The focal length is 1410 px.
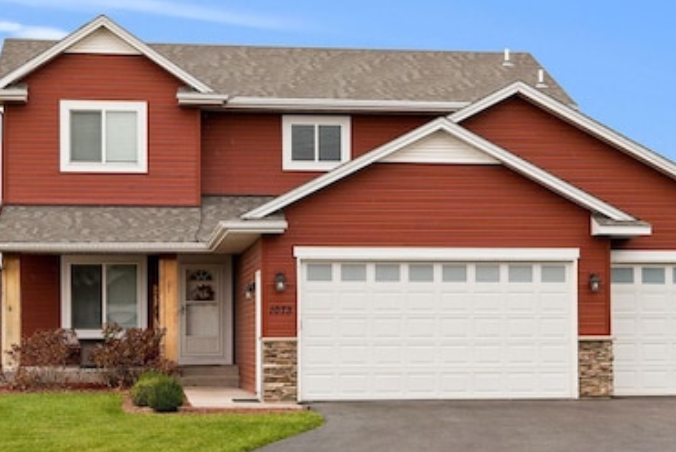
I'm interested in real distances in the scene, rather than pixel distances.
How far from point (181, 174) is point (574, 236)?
8.91 meters

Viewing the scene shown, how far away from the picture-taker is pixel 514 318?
2468 cm

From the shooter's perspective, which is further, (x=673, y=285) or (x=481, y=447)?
(x=673, y=285)

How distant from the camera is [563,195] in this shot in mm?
24781

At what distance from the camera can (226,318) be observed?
29556mm

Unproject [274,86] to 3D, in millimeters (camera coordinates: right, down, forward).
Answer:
(-1390, -3040, 30634)

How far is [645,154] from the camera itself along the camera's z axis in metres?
27.4

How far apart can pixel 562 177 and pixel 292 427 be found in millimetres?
10140

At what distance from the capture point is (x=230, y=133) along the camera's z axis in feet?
99.6

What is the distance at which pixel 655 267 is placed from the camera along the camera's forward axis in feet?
87.2

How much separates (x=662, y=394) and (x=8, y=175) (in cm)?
1383

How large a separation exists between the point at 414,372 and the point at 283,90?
28.1 feet

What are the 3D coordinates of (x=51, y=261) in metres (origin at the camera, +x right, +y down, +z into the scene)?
(-5.95, 0.74, 29.44)

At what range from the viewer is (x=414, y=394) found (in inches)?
956

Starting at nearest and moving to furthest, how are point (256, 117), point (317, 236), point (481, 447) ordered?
point (481, 447) → point (317, 236) → point (256, 117)

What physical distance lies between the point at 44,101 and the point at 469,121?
876 cm

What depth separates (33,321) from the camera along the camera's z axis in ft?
96.0

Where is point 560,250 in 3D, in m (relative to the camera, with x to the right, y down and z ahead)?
(3.93, 0.43, 24.77)

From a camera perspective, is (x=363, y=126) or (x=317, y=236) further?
(x=363, y=126)

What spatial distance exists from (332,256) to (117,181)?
708 centimetres

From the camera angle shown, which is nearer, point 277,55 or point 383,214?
point 383,214

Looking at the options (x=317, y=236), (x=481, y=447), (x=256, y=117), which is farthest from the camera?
(x=256, y=117)

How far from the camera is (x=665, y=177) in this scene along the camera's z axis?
90.0 ft
